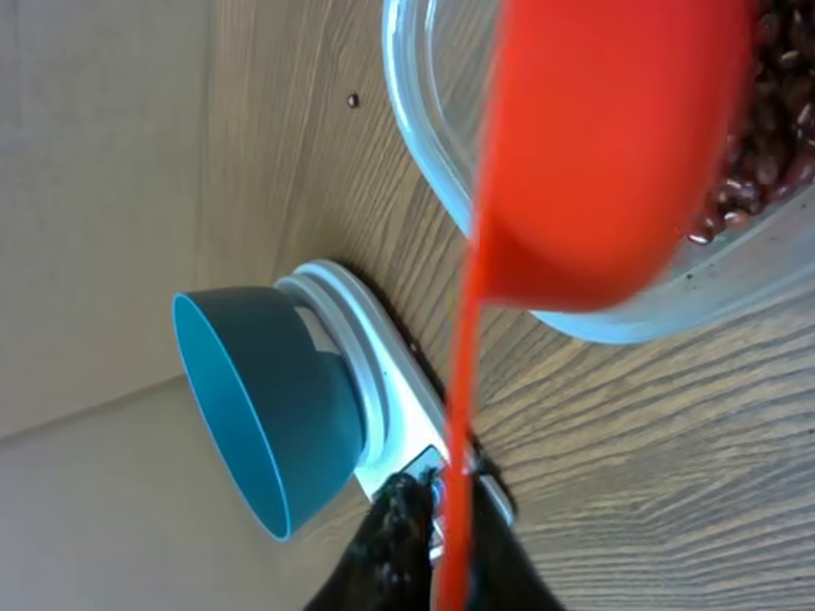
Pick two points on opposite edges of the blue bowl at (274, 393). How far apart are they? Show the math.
Actual span ≈ 13.8 cm
Edge pixels: (227, 288), (325, 502)
Span in pixels = sqrt((325 - 227)^2 + (502 - 288)^2) = 235 px
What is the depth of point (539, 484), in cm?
29.3
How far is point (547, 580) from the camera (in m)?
0.315
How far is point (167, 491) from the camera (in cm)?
97.1
